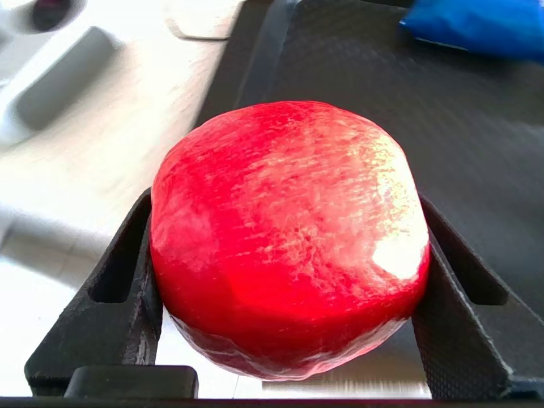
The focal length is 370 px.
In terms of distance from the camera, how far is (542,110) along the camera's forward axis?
0.992 ft

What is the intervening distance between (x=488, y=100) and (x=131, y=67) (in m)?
0.307

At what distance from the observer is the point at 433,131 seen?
0.292 meters

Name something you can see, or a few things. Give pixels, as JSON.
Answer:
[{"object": "smooth deep-red fruit", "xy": [284, 243]}]

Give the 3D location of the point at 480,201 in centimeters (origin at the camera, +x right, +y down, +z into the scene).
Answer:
(14.8, -0.2, 26.9)

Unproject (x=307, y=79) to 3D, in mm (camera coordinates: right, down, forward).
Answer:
(30, -106, 313)

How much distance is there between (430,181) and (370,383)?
14.6 centimetres

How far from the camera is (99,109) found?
12.09 inches

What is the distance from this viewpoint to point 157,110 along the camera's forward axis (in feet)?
1.023

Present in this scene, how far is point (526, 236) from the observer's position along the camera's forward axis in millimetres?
259

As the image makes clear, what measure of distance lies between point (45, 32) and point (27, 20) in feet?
0.065

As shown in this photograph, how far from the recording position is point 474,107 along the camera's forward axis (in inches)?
11.89

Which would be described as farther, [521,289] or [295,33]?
[295,33]

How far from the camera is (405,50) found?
1.063ft

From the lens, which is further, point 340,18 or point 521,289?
point 340,18

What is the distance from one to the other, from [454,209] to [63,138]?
0.308 metres

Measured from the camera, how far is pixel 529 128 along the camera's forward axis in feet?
0.968
